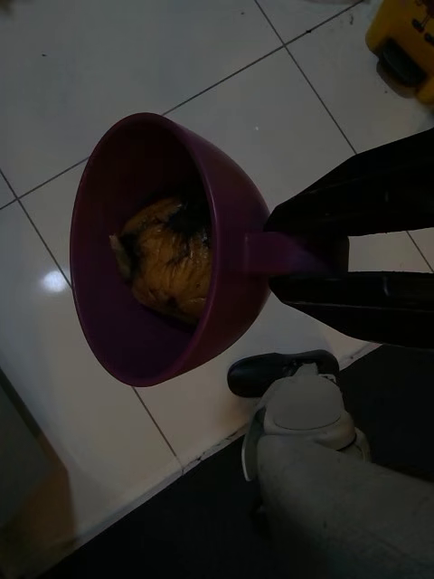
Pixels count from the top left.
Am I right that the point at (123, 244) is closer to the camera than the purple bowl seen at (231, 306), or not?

No.

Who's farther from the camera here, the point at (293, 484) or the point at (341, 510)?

The point at (293, 484).

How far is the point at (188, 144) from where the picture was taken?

Around 0.098 metres.

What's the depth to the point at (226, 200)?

Around 0.097 metres.

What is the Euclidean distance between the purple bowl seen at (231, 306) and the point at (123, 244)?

Around 0.092 metres.

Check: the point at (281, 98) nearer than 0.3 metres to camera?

No.

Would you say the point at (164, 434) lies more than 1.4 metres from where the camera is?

No.

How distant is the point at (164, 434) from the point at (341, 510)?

Around 0.486 metres.

